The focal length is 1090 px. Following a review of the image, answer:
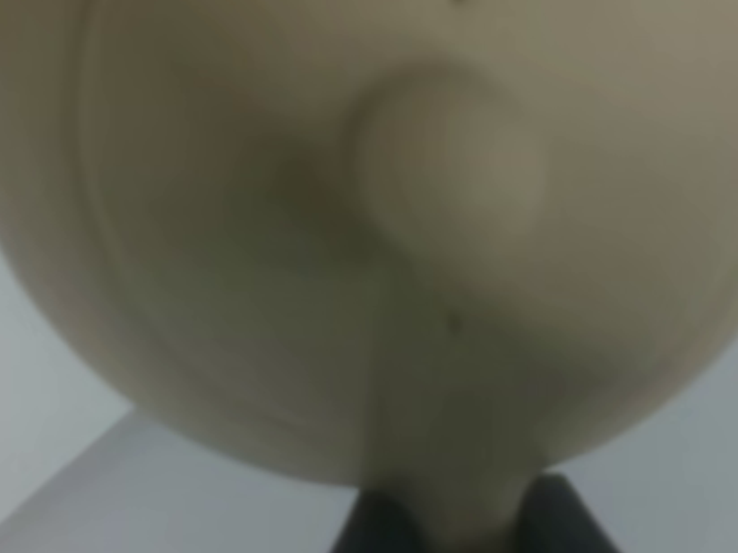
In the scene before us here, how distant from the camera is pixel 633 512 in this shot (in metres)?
0.460

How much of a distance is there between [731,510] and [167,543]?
0.244 metres

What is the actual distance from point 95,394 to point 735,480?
0.852 ft

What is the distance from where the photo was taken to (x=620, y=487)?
463 millimetres

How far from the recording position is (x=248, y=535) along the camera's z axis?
490 mm

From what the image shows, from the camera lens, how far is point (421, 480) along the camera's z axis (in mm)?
104

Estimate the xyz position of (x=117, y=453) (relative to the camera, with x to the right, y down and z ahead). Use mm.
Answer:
(-112, 79, 495)

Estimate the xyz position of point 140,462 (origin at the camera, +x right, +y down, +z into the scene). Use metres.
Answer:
(-0.103, 0.084, 0.501)

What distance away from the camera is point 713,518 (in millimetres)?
448

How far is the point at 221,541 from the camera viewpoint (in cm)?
49.2

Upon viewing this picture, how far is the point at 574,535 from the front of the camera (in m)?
0.101

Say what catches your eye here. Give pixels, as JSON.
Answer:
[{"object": "brown teapot", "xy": [394, 145]}]

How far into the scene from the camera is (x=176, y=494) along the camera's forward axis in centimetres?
49.8
